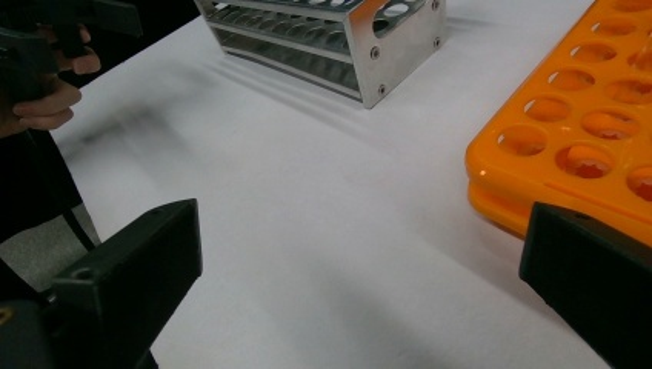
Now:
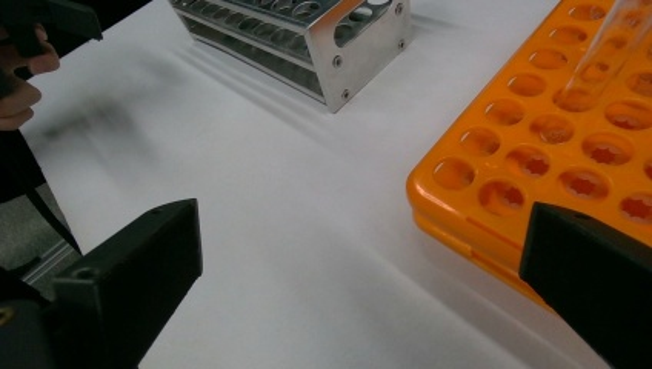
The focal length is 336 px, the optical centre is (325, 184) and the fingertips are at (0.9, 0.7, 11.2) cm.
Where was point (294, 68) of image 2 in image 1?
[327, 68]
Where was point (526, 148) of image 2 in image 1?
[606, 112]
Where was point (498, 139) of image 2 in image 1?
[570, 104]
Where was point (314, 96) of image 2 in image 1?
[348, 92]
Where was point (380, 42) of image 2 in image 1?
[416, 37]
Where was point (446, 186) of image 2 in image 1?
[515, 154]
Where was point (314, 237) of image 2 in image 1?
[354, 229]
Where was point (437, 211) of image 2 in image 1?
[505, 180]
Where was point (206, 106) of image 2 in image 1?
[238, 110]
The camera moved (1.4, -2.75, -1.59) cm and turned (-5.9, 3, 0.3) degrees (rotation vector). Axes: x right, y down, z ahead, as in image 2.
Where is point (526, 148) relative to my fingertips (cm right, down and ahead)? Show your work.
Same point in image 1: (606, 112)
Lens distortion: small
Without the rotation = (606, 112) rotated by (5.9, -3, -0.3) degrees = (584, 77)
Shift in y = 77 - 148 = -71 px
Pixels from centre = 77 - 184 = -107 px
Depth = (focal length * move down - pixels from centre * move ahead) / shift = (336 * (-2.75) - (-107) * (-1.59)) / (-71) = (-924 - 170.13) / (-71) = -1094.13 / (-71) = 15.4 cm
Right of the camera = (x - centre x) * depth / focal length = (526 - 325) * 15.4 / 336 = 9.2 cm
Down from the camera = (y - centre y) * depth / focal length = (148 - 184) * 15.4 / 336 = -1.6 cm
Offset = (right, down, depth) - fingertips = (9.2, -1.6, 15.4) - (0.9, 0.7, 11.2) = (8.3, -2.3, 4.2) cm
Between the fingers? no
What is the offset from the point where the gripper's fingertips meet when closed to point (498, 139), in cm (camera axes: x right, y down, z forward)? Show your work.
Same point in image 1: (570, 104)
Lens distortion: small
Without the rotation = (570, 104) rotated by (5.9, -3, -0.3) degrees = (550, 69)
Shift in y = 69 - 139 = -70 px
Pixels from centre = 69 - 184 = -115 px
Depth = (focal length * move down - pixels from centre * move ahead) / shift = (336 * (-2.75) - (-115) * (-1.59)) / (-70) = (-924 - 182.85) / (-70) = -1106.85 / (-70) = 15.8 cm
Right of the camera = (x - centre x) * depth / focal length = (498 - 325) * 15.8 / 336 = 8.1 cm
Down from the camera = (y - centre y) * depth / focal length = (139 - 184) * 15.8 / 336 = -2.1 cm
Offset = (right, down, depth) - fingertips = (8.1, -2.1, 15.8) - (0.9, 0.7, 11.2) = (7.2, -2.8, 4.6) cm
Between the fingers? no
